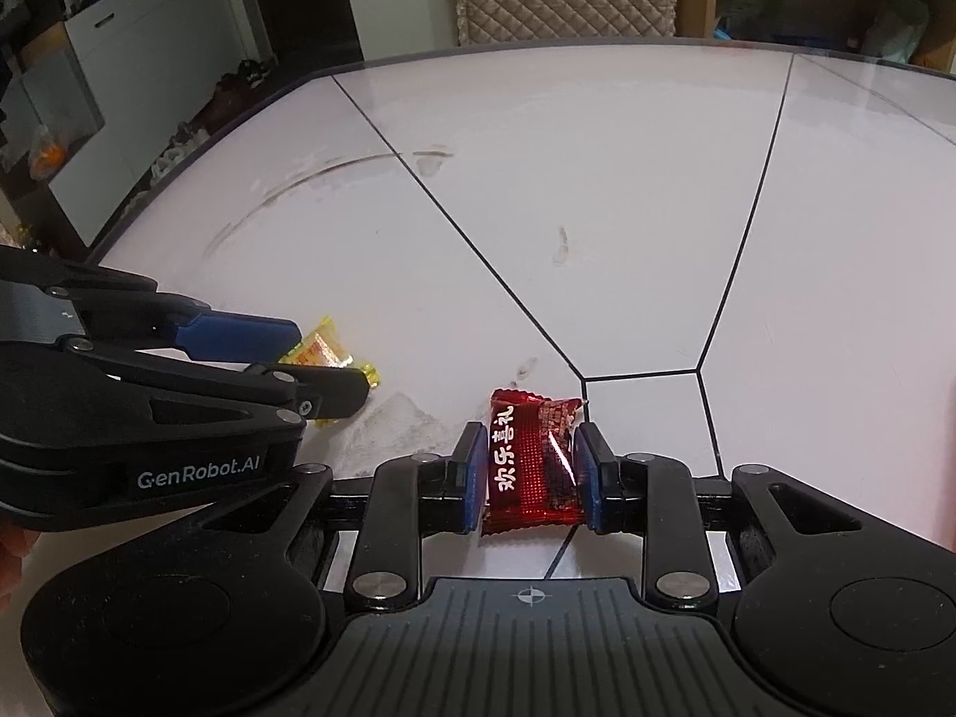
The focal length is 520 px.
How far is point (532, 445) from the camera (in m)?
0.141
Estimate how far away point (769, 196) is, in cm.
26.3
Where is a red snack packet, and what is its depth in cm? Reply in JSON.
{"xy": [533, 490], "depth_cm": 13.6}
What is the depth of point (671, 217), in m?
0.253
